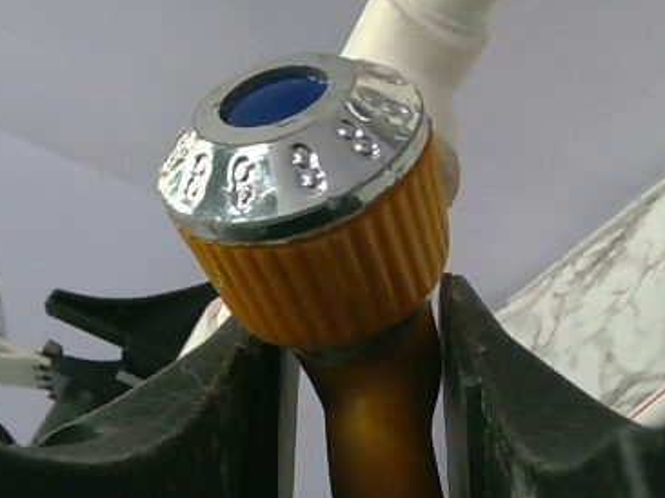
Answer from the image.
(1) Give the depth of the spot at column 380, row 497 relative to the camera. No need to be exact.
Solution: Looking through the camera, the spot at column 380, row 497 is about 11 cm away.
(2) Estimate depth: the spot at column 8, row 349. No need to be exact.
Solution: The depth at the spot at column 8, row 349 is 43 cm.
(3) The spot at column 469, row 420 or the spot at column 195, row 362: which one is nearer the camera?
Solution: Of the two, the spot at column 469, row 420 and the spot at column 195, row 362, the one nearest the camera is the spot at column 469, row 420.
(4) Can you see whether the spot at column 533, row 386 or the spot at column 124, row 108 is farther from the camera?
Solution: Of the spot at column 533, row 386 and the spot at column 124, row 108, the one sitting further away is the spot at column 124, row 108.
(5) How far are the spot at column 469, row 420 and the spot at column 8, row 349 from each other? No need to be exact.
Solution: The spot at column 469, row 420 and the spot at column 8, row 349 are 41 cm apart.
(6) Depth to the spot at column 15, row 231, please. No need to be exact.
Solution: Along the camera's viewing axis, the spot at column 15, row 231 is 85 cm out.
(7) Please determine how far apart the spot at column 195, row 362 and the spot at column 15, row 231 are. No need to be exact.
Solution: The 3D distance between the spot at column 195, row 362 and the spot at column 15, row 231 comes to 82 cm.
